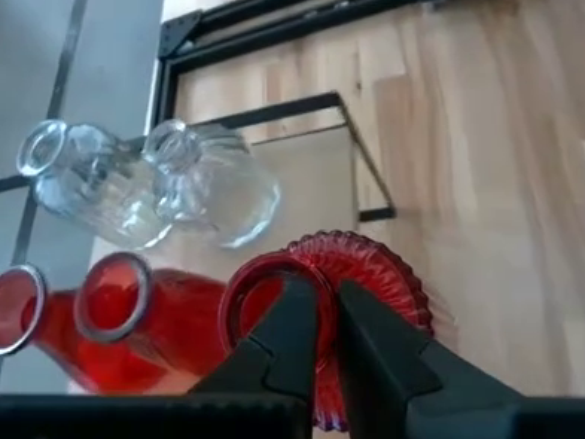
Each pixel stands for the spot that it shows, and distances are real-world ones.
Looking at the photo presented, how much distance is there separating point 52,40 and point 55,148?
2.653m

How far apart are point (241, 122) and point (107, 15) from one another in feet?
8.102

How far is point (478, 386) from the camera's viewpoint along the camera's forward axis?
61 millimetres

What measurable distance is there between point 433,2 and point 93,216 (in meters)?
0.415

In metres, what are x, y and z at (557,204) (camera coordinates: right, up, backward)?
(0.211, 0.012, -0.384)

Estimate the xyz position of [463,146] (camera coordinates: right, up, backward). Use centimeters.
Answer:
(15.3, 6.5, -43.2)

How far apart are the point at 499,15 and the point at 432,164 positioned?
170 mm

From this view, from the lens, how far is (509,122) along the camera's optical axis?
1.390 feet

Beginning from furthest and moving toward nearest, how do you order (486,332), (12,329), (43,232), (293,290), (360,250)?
(43,232) → (486,332) → (12,329) → (360,250) → (293,290)

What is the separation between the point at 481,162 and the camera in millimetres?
420

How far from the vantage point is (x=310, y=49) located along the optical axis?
546 millimetres

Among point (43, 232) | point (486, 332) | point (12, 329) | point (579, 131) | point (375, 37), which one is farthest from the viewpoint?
point (43, 232)

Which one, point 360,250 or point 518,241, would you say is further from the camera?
point 518,241

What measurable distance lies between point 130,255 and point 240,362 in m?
0.142

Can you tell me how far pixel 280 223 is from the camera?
0.300 m

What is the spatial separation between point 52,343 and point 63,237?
181.8cm

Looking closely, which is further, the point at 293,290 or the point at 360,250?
the point at 360,250

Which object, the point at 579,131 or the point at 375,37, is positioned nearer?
the point at 579,131

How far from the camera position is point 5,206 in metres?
2.104

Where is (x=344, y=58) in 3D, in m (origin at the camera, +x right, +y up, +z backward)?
(0.056, 0.174, -0.523)

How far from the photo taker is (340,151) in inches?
11.95

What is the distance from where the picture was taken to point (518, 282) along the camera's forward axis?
373 mm

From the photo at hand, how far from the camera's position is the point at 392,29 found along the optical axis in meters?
0.513
